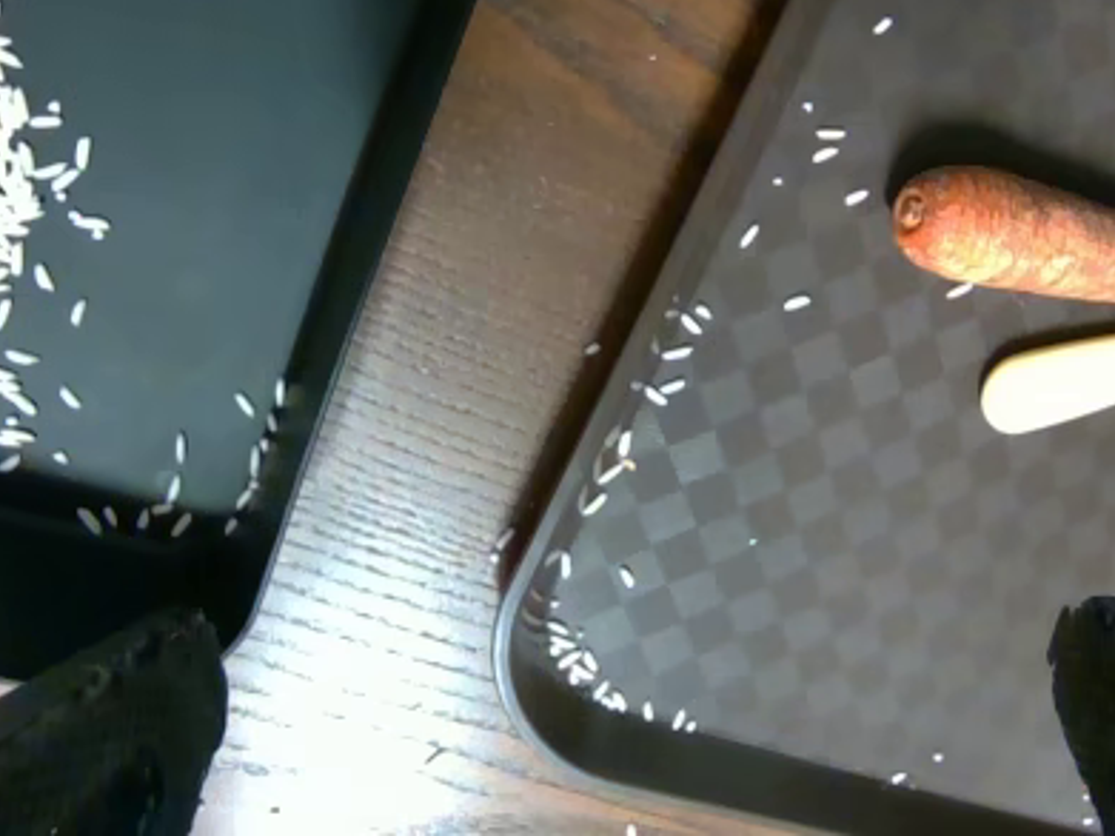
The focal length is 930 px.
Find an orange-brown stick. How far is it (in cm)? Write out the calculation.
Position in the image: (996, 232)
Edge pixels: (1091, 302), (1108, 209)
Apparent size = √((1108 − 1091)² + (302 − 209)²) = 95 px
Actual size ≈ 2.2 cm
Depth = focal length × actual size ÷ apparent size = 930 × 2.2 ÷ 95 = 21.5 cm
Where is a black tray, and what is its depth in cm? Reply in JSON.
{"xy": [862, 540], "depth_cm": 25.2}
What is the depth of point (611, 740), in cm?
24.8
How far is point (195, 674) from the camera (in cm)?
9.0
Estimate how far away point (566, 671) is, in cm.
24.3
